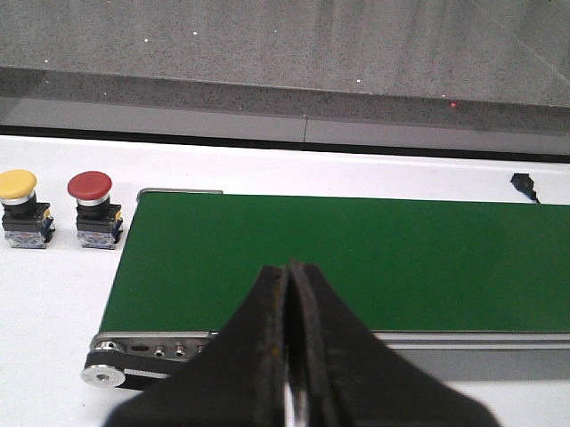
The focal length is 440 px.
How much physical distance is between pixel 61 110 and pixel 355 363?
595mm

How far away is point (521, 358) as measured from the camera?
0.359 m

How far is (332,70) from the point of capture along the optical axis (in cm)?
59.5

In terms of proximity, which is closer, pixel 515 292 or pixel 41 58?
pixel 515 292

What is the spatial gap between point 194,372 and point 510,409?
14.90 inches

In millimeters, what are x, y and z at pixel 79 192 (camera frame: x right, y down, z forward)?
(-187, -1, 399)

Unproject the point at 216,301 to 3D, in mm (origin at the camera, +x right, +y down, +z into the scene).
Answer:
(-52, 81, 329)

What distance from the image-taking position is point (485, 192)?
0.574m

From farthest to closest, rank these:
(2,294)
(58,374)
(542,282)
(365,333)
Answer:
(2,294), (542,282), (58,374), (365,333)

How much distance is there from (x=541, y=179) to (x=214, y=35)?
510 mm

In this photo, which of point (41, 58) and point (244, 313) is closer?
point (244, 313)

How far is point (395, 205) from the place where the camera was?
1.416 feet

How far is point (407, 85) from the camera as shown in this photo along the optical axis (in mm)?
578

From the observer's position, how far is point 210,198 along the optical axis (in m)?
0.416

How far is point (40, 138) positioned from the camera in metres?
0.580

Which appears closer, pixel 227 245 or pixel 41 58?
pixel 227 245

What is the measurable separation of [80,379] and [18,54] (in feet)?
1.357

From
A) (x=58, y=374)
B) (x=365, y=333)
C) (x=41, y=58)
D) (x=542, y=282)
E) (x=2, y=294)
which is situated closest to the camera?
(x=365, y=333)

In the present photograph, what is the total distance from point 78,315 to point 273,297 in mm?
350

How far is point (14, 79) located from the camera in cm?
53.3

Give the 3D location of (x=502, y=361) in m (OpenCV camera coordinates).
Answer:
(0.177, 0.137, 0.360)

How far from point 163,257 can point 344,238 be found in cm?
15.6

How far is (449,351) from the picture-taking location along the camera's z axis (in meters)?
0.342
